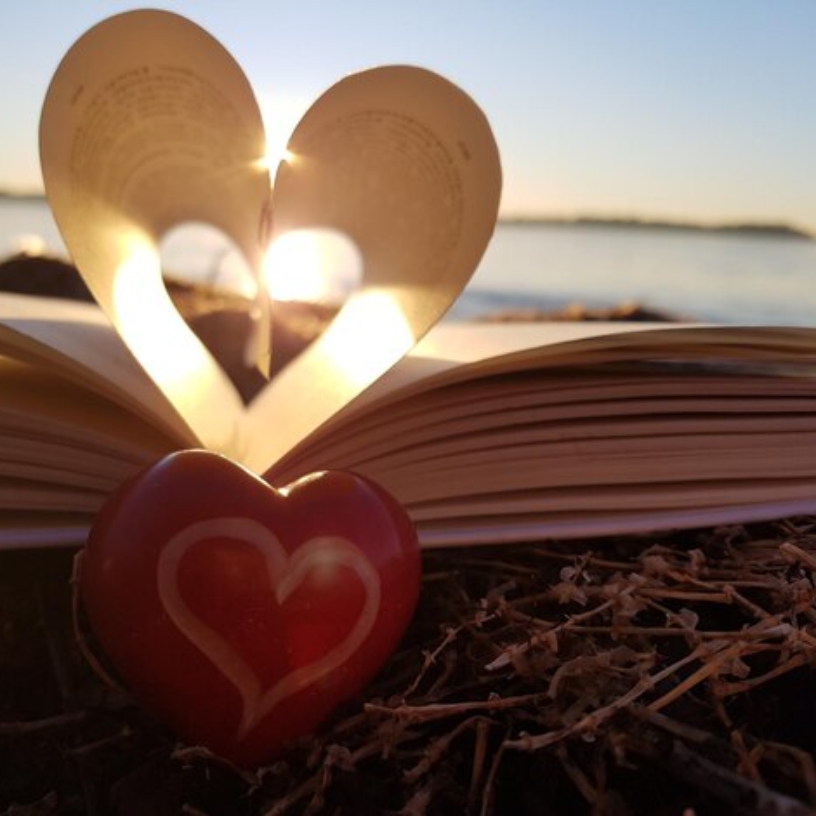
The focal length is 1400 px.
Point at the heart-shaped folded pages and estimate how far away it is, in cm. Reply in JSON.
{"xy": [210, 167], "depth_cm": 25.1}
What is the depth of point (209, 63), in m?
0.232
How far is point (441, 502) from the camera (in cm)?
23.2
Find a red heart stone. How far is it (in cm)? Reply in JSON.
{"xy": [247, 598], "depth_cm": 18.8}
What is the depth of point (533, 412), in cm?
23.8
